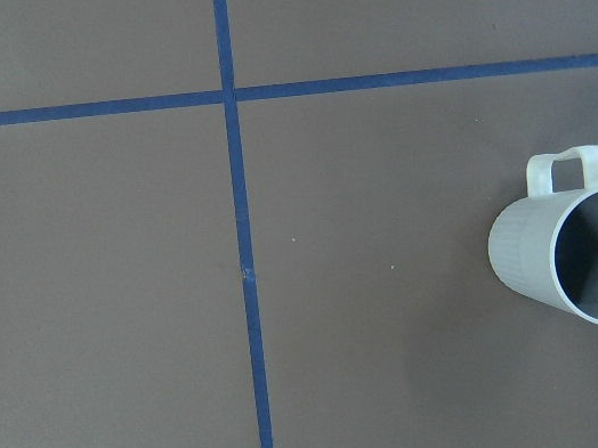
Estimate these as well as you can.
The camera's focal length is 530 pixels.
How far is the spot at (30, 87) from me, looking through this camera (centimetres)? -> 38.8 cm
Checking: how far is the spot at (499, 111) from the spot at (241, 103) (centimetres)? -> 19.6 cm
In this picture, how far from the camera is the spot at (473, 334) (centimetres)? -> 41.0 cm
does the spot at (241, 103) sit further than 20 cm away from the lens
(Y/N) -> Y
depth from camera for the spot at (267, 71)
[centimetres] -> 39.8 cm
